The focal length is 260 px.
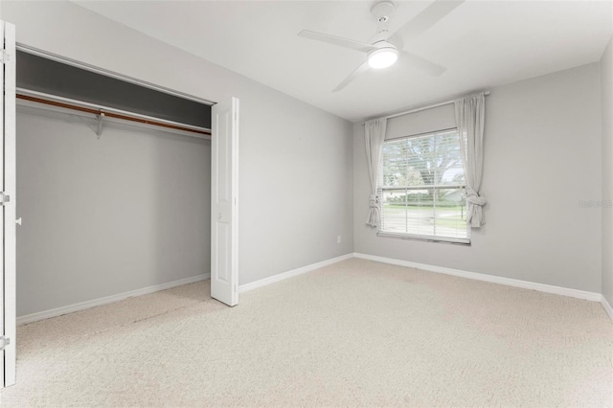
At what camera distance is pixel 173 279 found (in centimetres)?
337

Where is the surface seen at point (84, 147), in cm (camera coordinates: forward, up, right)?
(269, 59, -228)

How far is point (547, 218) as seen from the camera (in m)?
3.13

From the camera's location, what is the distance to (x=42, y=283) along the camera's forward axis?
8.02 feet

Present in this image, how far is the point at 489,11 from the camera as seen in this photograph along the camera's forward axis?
206 centimetres

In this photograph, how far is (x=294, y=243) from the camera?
154 inches

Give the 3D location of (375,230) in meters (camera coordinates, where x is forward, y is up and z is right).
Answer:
(4.70, -0.47, 1.25)

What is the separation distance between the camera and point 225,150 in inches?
110

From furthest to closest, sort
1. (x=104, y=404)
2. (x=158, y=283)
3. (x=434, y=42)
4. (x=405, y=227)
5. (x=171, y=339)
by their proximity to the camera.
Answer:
(x=405, y=227), (x=158, y=283), (x=434, y=42), (x=171, y=339), (x=104, y=404)

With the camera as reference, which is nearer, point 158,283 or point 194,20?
point 194,20

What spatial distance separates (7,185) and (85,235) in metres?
1.32

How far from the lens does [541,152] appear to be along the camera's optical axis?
315 cm

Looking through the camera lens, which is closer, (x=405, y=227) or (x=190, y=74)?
(x=190, y=74)

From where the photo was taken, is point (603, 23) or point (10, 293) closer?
point (10, 293)

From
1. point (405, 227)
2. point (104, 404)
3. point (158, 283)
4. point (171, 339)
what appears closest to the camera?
point (104, 404)

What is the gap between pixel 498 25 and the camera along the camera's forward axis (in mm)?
2234

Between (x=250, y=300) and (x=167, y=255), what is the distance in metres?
1.30

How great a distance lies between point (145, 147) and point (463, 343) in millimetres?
3729

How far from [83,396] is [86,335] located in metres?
0.86

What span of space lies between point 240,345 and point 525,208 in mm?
3630

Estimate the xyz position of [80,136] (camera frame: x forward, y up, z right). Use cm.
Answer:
(266, 69, -230)

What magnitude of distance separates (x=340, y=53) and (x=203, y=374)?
2981mm

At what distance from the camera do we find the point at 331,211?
4.59 meters
